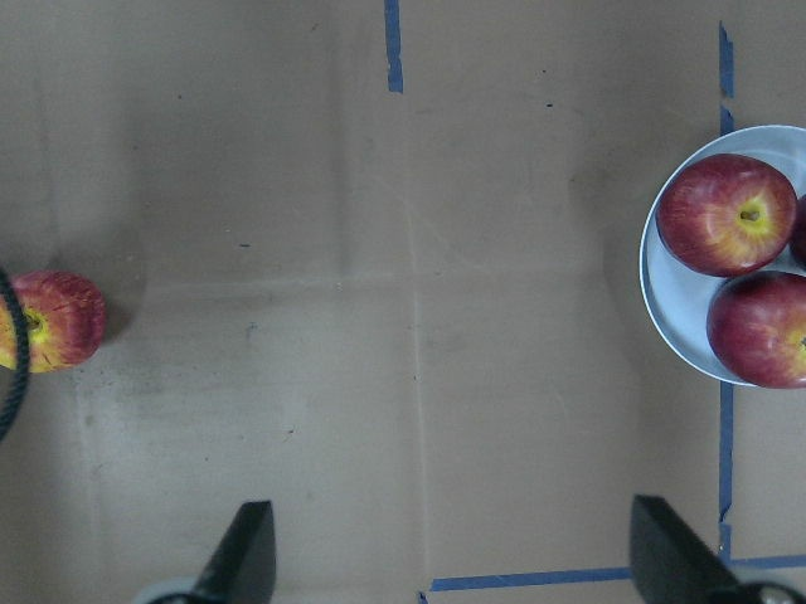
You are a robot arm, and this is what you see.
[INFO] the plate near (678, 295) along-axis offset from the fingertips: 269 millimetres.
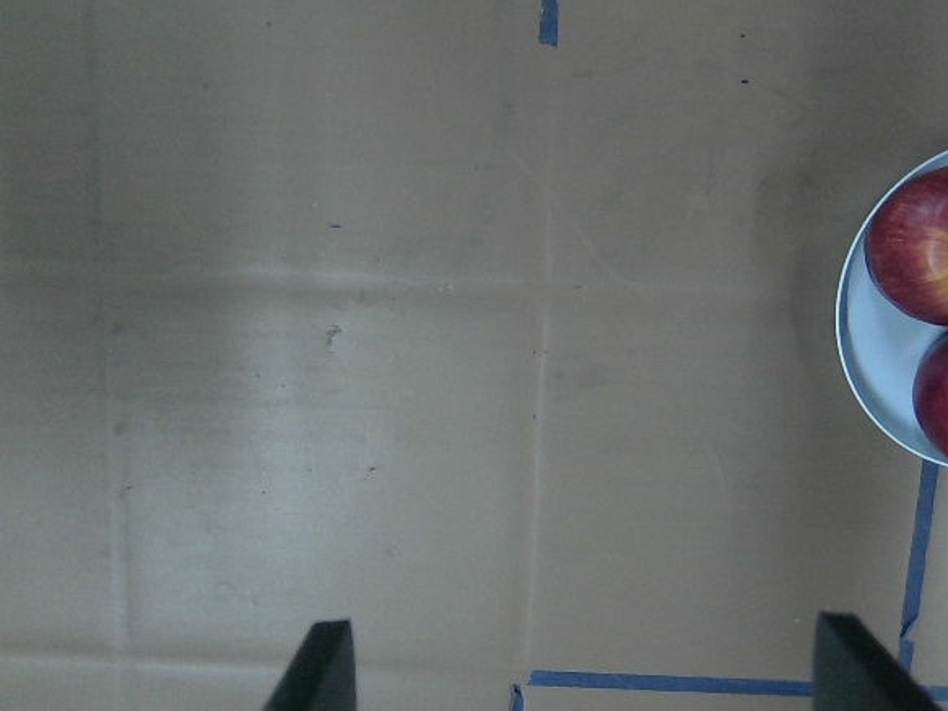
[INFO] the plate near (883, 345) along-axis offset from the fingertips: 272 millimetres.
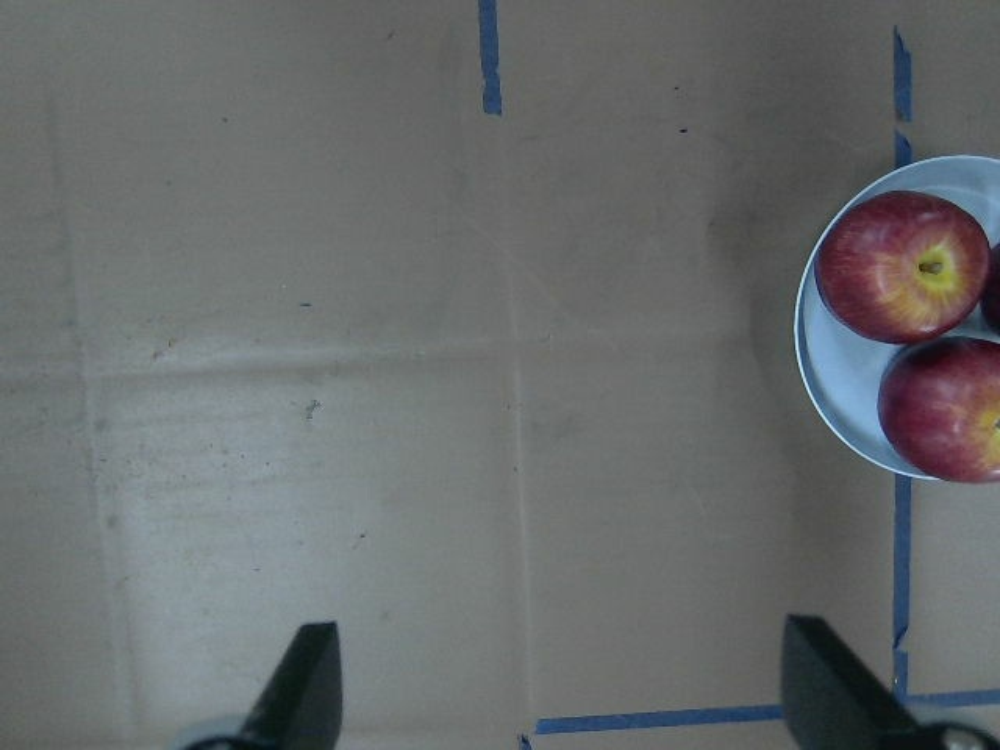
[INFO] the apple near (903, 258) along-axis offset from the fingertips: 206 millimetres.
